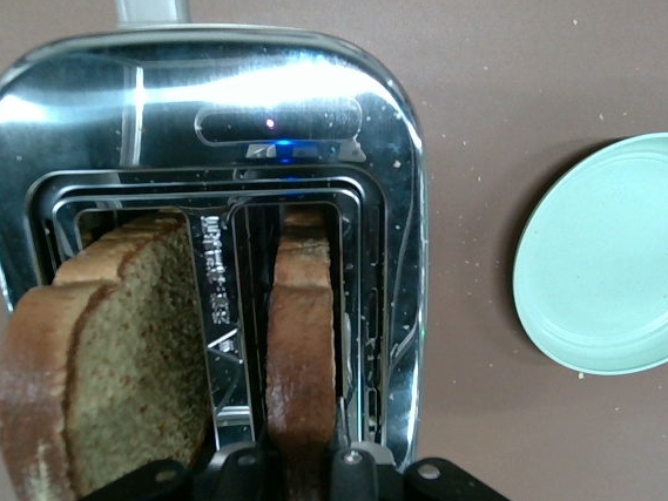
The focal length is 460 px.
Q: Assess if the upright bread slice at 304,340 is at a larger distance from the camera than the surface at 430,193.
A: No.
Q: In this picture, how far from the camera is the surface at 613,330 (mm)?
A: ~386 mm.
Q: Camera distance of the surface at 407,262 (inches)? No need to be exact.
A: ~6 in.
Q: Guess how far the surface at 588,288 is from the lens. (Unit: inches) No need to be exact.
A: ~15 in.
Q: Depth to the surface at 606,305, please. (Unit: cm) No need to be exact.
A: ~38 cm.
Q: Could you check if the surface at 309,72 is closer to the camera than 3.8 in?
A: No.
